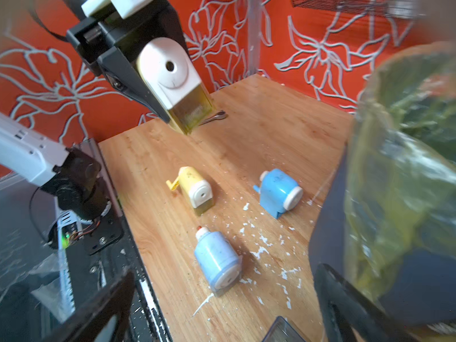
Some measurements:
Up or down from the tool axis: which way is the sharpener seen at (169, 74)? up
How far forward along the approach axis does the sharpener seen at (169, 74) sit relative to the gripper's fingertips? 5.1 in
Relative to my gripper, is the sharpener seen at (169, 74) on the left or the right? left
